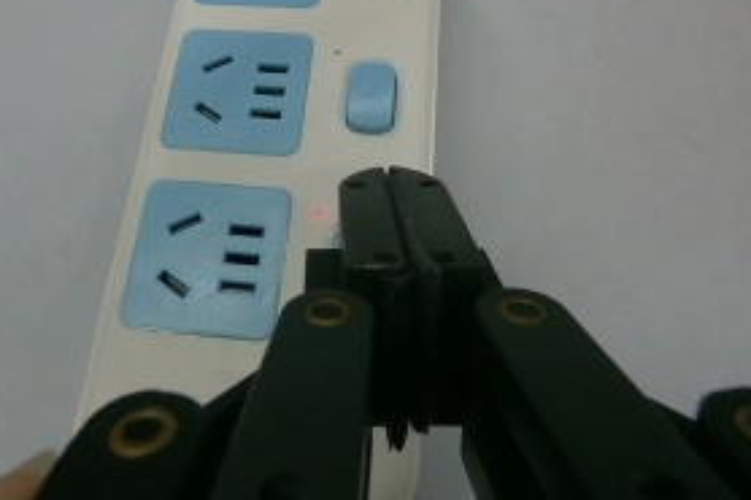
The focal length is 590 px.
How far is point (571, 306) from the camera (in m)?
0.15
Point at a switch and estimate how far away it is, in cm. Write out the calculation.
Pixel: (371, 106)
Opposite edges: (347, 98), (395, 98)
Apparent size = 395 - 347 = 48 px
Actual size ≈ 1.2 cm
Depth = focal length × actual size / apparent size = 590 × 1.2 / 48 = 14.8 cm
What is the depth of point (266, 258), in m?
0.13
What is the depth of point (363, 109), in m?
0.14
